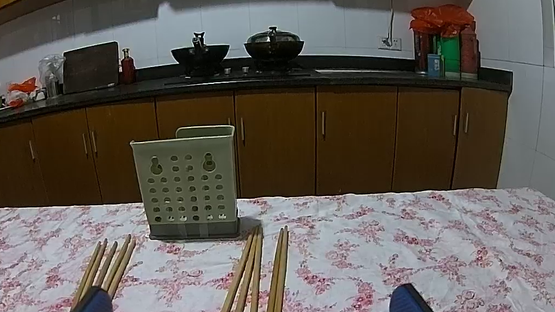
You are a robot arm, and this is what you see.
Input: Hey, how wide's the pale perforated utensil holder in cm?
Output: About 13.0 centimeters, judging by the image.
